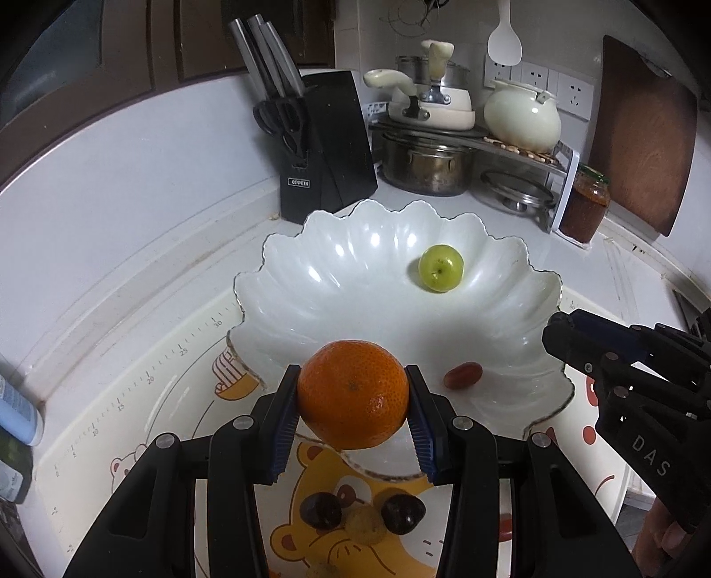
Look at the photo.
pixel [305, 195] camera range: 371 millimetres.
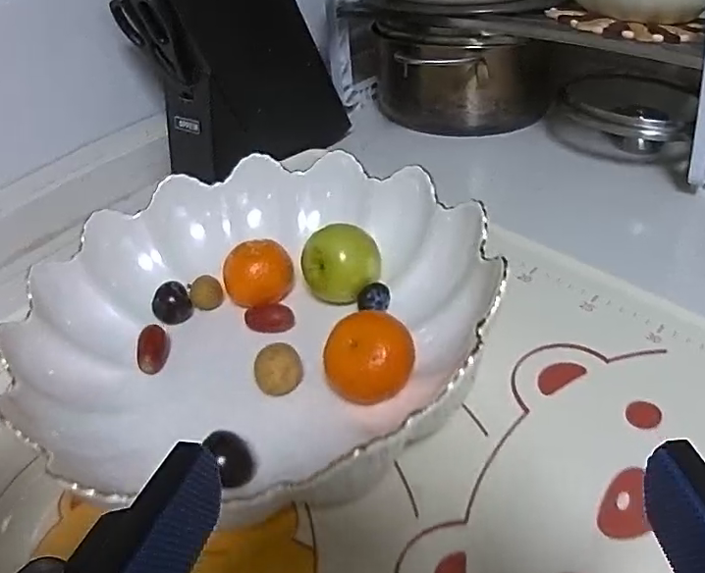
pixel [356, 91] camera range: 671 millimetres.
